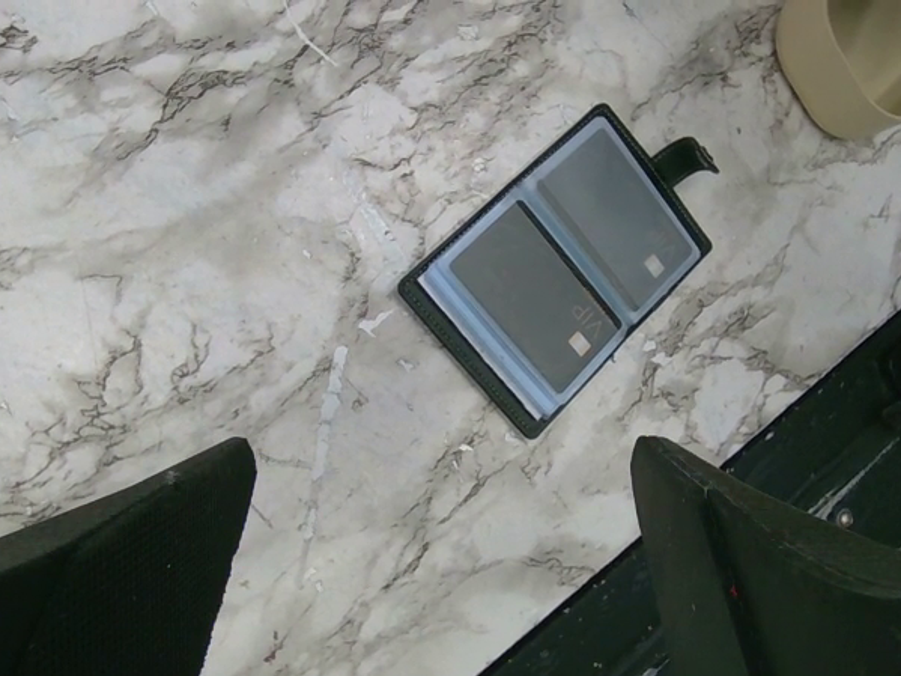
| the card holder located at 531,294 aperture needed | 10.0 cm |
